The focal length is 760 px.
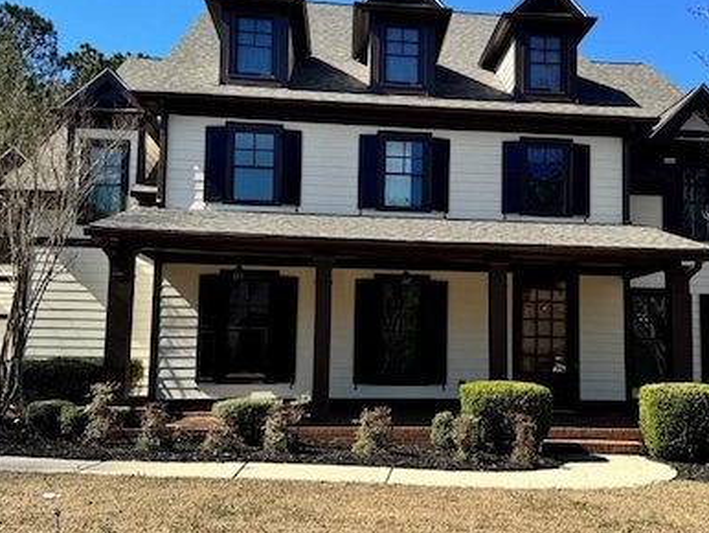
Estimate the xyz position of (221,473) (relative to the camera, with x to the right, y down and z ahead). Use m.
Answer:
(-1.64, 2.58, 9.77)

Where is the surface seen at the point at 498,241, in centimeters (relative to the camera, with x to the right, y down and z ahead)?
(251, -43, 1311)

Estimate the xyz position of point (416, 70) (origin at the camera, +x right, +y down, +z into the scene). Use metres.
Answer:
(1.26, -3.95, 15.40)

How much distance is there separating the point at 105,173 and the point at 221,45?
3.87 m

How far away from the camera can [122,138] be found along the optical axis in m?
16.8

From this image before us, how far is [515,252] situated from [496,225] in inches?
62.7

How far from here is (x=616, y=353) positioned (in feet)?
50.2

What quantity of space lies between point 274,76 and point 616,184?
23.4 ft

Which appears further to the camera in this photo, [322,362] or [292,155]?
[292,155]

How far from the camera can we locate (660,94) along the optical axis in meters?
17.3

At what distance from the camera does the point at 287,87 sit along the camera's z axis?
15145mm

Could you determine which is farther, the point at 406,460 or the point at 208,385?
the point at 208,385

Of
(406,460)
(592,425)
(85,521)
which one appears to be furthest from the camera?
(592,425)

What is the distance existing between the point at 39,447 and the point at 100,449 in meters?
0.82

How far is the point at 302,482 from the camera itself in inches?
358

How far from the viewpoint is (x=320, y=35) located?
17452mm

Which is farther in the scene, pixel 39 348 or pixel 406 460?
pixel 39 348

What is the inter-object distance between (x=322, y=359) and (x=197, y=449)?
2389 mm

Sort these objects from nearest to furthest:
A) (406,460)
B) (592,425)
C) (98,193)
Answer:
(406,460) < (592,425) < (98,193)

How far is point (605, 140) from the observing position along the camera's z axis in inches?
594

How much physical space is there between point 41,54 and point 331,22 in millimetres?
24426

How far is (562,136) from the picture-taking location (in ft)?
49.4

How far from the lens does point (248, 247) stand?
13186mm
